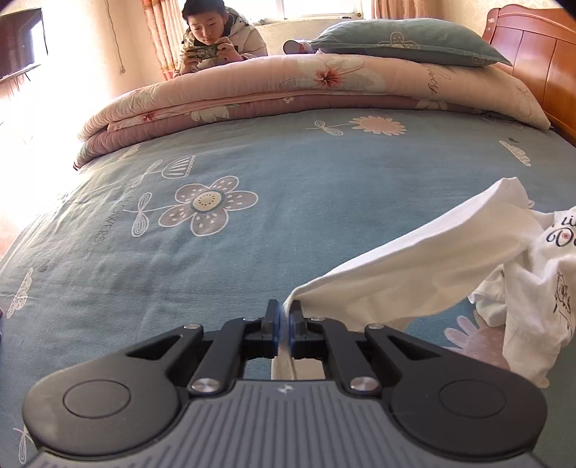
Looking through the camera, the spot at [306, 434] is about 4 centimetres away.
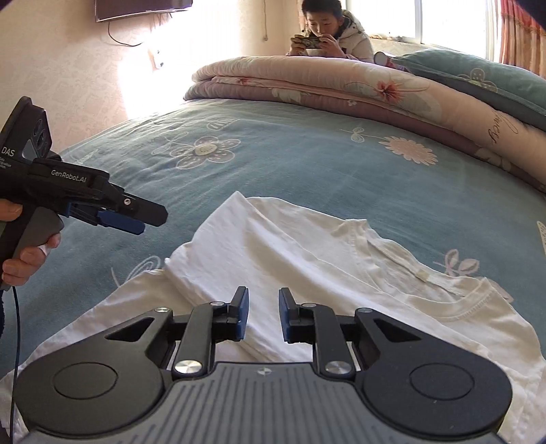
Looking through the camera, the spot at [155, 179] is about 45 centimetres away.
